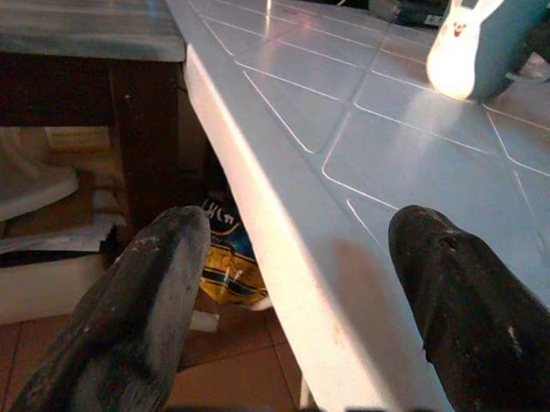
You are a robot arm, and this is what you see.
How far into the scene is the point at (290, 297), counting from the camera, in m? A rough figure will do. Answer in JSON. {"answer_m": 0.15}
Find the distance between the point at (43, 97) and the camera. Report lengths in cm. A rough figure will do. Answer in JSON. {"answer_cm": 33}
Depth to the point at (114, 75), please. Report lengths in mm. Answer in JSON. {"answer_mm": 330}
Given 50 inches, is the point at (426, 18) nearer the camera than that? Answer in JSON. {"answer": true}
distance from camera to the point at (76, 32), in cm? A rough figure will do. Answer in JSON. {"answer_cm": 30}
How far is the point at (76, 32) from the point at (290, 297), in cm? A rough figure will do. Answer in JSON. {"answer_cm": 30}
